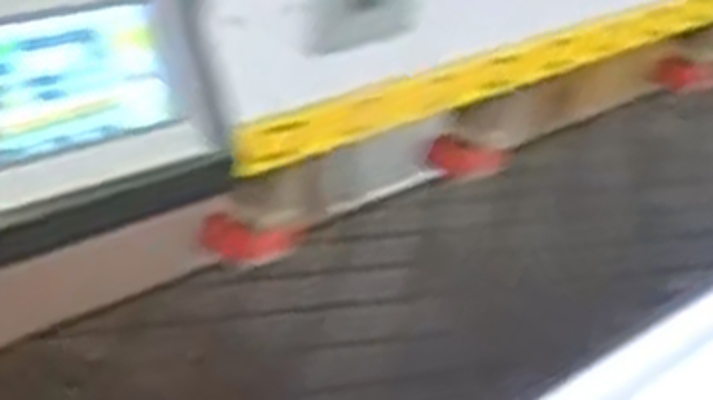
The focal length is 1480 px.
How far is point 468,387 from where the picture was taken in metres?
1.602

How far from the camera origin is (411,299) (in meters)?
1.608

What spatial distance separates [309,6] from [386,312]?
411 mm

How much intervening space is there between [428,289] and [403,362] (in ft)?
0.374

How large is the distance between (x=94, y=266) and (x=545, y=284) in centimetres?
51.0

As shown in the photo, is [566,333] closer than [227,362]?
No

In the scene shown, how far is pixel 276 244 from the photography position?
1.605 m

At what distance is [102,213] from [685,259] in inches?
40.41

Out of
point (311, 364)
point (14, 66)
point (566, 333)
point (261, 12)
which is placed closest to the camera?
point (14, 66)

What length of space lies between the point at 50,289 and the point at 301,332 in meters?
0.282

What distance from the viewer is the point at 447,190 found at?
6.289 feet

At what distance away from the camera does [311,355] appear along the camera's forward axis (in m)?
1.543

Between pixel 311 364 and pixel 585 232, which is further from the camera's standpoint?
pixel 585 232

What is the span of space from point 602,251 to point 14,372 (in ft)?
2.436

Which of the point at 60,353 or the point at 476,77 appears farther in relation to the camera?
the point at 476,77

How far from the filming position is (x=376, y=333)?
1.570 meters

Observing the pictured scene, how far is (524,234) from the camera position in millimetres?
1868

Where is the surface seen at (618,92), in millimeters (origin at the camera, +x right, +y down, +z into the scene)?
(396, -162, 2238)

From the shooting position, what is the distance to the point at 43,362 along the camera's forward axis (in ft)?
4.638

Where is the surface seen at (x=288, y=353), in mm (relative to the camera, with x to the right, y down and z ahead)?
(-71, 160, 1538)

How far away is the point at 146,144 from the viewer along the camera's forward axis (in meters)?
1.033

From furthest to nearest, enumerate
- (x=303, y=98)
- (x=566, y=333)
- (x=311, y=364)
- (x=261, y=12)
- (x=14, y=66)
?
(x=566, y=333), (x=311, y=364), (x=303, y=98), (x=261, y=12), (x=14, y=66)

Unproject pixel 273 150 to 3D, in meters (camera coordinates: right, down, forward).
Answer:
(-0.076, -0.045, 1.337)
